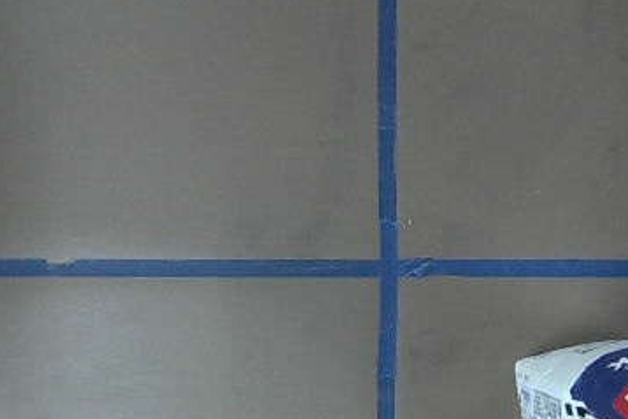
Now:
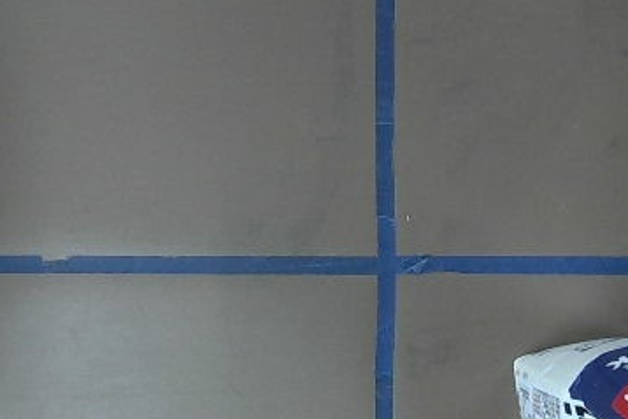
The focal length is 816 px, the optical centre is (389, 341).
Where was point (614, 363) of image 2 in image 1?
[615, 364]
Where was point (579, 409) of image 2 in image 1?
[580, 410]
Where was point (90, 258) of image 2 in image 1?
[94, 261]
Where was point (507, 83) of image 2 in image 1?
[508, 88]
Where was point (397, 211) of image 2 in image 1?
[399, 214]
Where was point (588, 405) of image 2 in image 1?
[589, 406]
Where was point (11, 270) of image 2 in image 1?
[16, 274]
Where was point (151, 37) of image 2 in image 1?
[156, 43]
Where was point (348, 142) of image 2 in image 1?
[350, 147]
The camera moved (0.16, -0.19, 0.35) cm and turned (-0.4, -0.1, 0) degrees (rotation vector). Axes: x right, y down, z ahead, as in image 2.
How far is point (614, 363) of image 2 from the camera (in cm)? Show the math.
In image 1: (615, 364)
Lens distortion: small
With the camera's turn undone = (615, 364) rotated by (0.4, 0.1, 0) degrees = (616, 358)
Parallax in y = 358 − 363 = -5 px, too small to triangulate
Depth by eye ≈ 33.5 cm
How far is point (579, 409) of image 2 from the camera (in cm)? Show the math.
In image 1: (580, 410)
Lens distortion: small
With the camera's turn undone = (580, 410) rotated by (0.4, 0.1, 0) degrees = (581, 404)
Parallax in y = 404 − 409 = -5 px, too small to triangulate
Depth by eye ≈ 34.9 cm
